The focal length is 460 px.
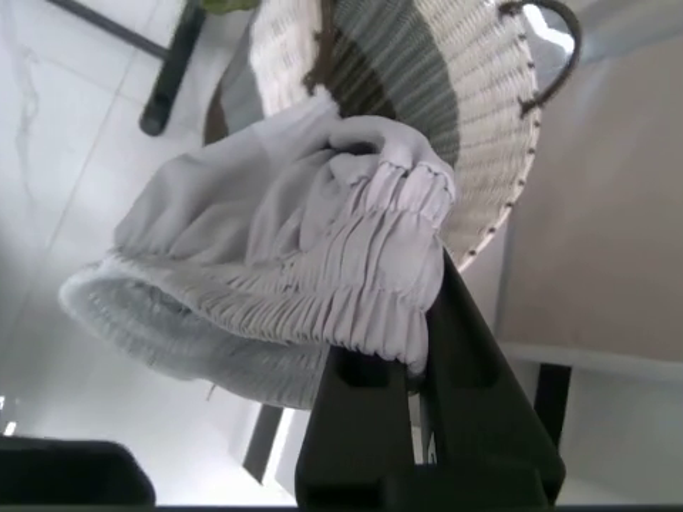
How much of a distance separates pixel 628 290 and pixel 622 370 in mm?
169

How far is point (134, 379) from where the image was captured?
30.28 inches

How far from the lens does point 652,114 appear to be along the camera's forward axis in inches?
40.18

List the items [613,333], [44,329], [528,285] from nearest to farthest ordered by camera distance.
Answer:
[44,329] → [613,333] → [528,285]

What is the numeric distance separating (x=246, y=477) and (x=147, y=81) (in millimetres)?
727

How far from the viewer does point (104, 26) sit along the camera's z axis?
0.764 metres

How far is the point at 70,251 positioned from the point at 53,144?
166mm

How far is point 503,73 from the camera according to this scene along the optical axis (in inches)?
24.33

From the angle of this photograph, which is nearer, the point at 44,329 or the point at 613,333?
the point at 44,329

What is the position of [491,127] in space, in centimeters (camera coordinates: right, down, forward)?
(21.1, -18.1, 64.1)

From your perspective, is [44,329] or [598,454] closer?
[44,329]

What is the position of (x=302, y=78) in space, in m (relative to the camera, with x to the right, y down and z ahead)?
(-0.039, -0.176, 0.459)

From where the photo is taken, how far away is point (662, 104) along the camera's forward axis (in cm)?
101.2

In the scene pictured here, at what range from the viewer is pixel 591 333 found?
39.34 inches

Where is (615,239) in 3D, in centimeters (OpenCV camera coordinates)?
(61.1, -3.7, 100.2)

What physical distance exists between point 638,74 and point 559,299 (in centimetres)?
57.8

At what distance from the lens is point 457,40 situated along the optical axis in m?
0.665

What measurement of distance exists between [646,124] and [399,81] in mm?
646

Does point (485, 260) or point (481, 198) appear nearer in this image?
point (481, 198)

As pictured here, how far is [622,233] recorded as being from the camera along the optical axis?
39.09 inches

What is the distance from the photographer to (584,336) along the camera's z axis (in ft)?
3.310

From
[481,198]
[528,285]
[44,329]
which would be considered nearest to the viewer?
[481,198]

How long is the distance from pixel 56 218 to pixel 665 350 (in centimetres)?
112.9
